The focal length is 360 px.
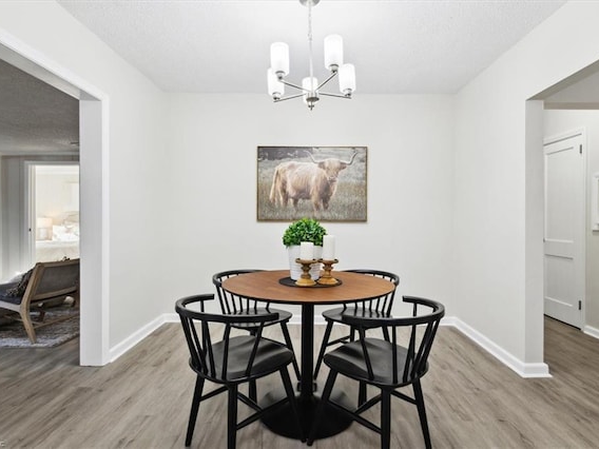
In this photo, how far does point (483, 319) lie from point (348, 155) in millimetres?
2150

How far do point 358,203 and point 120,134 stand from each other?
243 cm

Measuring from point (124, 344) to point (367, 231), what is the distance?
2.63m

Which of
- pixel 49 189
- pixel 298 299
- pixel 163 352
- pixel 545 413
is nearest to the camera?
pixel 298 299

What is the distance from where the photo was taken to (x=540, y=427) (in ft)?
6.60

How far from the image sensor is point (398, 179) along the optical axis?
400 centimetres

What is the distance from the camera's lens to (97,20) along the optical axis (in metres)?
2.56

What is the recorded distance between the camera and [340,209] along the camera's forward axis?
3996mm

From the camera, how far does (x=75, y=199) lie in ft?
25.8

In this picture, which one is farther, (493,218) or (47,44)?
(493,218)

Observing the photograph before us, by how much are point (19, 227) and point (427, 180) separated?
24.6 ft

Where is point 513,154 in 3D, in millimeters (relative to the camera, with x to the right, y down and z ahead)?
(1752, -575, 2900)

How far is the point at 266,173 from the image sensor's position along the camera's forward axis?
4.00 metres

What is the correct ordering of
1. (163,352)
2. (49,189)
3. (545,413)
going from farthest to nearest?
(49,189), (163,352), (545,413)

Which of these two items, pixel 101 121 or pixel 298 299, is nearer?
pixel 298 299

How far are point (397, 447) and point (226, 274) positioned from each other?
1.64 m

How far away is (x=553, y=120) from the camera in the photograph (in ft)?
13.6

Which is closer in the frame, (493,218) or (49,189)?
(493,218)

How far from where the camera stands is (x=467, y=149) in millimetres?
3683

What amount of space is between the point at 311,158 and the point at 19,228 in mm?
6357

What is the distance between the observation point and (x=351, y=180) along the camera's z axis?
3.98 meters

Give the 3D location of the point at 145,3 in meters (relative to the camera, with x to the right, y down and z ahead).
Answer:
(-1.01, -1.45, 2.37)

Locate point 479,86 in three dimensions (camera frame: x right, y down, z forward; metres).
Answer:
(1.75, -1.34, 3.44)
